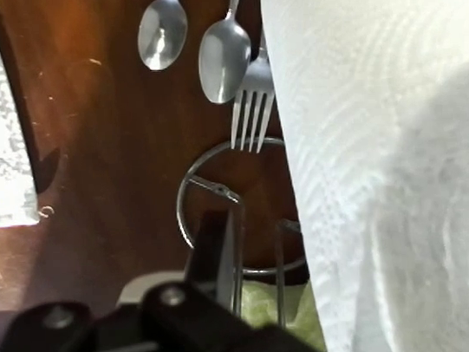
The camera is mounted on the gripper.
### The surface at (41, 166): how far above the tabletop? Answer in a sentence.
Measured up from the tabletop, the surface at (41, 166) is at 0.0 centimeters.

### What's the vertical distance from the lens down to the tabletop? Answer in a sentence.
The camera is 40.2 centimeters above the tabletop.

